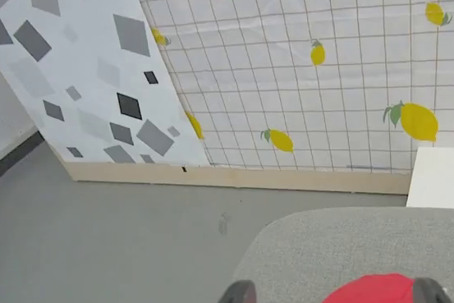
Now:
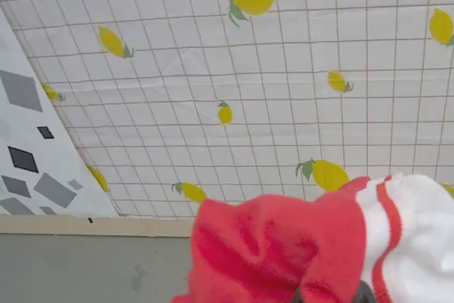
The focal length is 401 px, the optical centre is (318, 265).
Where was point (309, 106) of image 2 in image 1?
[404, 42]
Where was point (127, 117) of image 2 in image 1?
[225, 60]
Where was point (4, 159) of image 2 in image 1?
[112, 106]
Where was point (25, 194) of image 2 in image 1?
[129, 141]
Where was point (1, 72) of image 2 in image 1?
[115, 17]
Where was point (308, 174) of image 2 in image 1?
[395, 119]
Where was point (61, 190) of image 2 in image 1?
[160, 137]
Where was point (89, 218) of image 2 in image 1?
[183, 167]
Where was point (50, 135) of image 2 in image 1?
[155, 80]
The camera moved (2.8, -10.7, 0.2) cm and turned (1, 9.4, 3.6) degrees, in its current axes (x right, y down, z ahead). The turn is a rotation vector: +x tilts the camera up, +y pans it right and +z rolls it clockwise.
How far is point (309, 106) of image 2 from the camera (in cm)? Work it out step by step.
In image 1: (404, 42)
Lens distortion: small
Corrected for the turn = (404, 42) rotated by (-1, -9.4, -3.6) degrees = (323, 52)
Shift in y = 52 - 106 = -54 px
Pixels from centre = 52 - 265 = -213 px
Depth = (focal length × move down - pixels from centre × move ahead) / shift = (401 × (-10.7) - (-213) × 0.2) / (-54) = (-4290.7 - (-42.6)) / (-54) = -4248.1 / (-54) = 78.7 cm
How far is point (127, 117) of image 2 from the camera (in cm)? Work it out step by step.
In image 1: (225, 60)
Lens distortion: small
Corrected for the turn = (225, 60) rotated by (-1, -9.4, -3.6) degrees = (140, 66)
Shift in y = 66 - 117 = -51 px
Pixels from centre = 66 - 265 = -199 px
Depth = (focal length × move down - pixels from centre × move ahead) / shift = (401 × (-10.7) - (-199) × 0.2) / (-51) = (-4290.7 - (-39.8)) / (-51) = -4250.9 / (-51) = 83.4 cm
